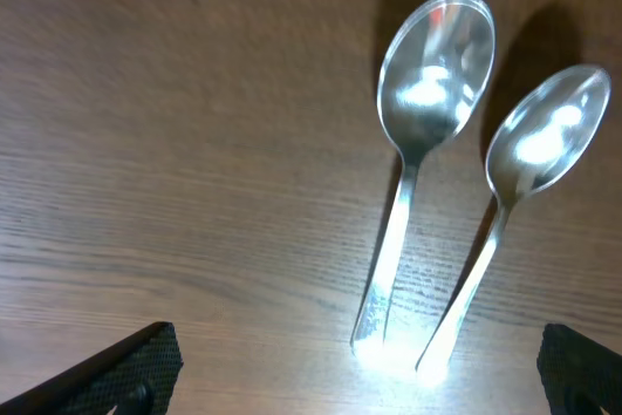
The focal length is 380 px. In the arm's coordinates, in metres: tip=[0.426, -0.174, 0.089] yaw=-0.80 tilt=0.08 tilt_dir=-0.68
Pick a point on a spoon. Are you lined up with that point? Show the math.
Spoon: pixel (549, 127)
Going straight down, the gripper lands at: (340, 195)
Error right in the image ≈ 0.082 m
Error up in the image ≈ 0.037 m
Image right, in the arm's axes = (cos(yaw), sin(yaw)) = (cos(-0.80), sin(-0.80)) = (0.697, -0.717)
Image up, in the arm's axes = (-sin(yaw), cos(yaw)) = (0.717, 0.697)
Move = error right × image right + error up × image up = 0.082 × (0.697, -0.717) + 0.037 × (0.717, 0.697) = (0.084, -0.033) m
Target = tip + move = (0.426, -0.174) + (0.084, -0.033) = (0.510, -0.207) m
Distance to move = √(0.084² + (-0.033)²) = 0.090 m
Lined up (within 0.02 m)? 0.090 ≥ 0.02, so no
